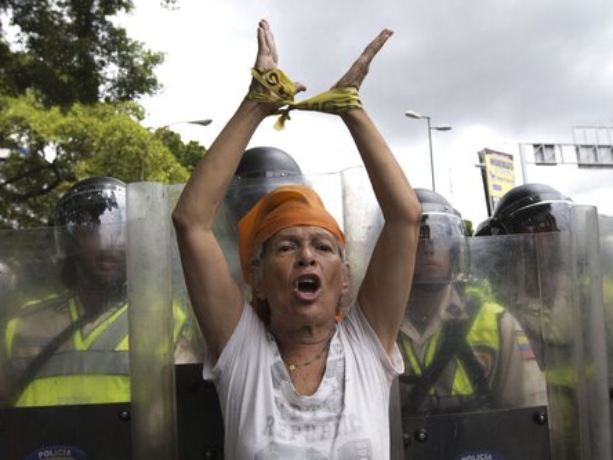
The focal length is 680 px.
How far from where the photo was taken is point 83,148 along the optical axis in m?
19.4

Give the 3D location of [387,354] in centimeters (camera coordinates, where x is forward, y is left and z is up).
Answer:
(219, -26, -40)

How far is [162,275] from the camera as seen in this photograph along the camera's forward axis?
229cm

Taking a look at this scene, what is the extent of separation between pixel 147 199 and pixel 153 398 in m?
0.66

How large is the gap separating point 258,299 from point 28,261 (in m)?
0.81

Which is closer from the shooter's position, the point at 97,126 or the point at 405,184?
the point at 405,184

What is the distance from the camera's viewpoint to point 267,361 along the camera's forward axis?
2.09 meters

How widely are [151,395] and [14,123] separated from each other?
1900 centimetres

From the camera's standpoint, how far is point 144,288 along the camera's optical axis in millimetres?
2254

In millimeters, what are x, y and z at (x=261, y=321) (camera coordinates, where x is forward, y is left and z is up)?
(2241, 149, -301)

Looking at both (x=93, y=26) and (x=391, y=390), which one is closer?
(x=391, y=390)

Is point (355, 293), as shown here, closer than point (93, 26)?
Yes

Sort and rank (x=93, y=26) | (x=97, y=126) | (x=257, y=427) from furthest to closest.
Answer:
(x=97, y=126) → (x=93, y=26) → (x=257, y=427)

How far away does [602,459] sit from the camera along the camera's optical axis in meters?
2.29

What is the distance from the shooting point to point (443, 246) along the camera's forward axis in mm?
2536

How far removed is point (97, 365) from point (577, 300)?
5.53ft

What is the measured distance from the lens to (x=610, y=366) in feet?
8.37

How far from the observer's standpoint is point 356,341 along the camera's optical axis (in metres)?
2.20

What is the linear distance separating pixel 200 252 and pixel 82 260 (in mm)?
522

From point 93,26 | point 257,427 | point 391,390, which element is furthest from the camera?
point 93,26

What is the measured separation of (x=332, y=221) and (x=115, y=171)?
1737 centimetres

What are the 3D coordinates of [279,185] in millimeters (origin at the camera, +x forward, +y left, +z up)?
(2479, 99, 161)

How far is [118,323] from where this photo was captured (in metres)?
2.36
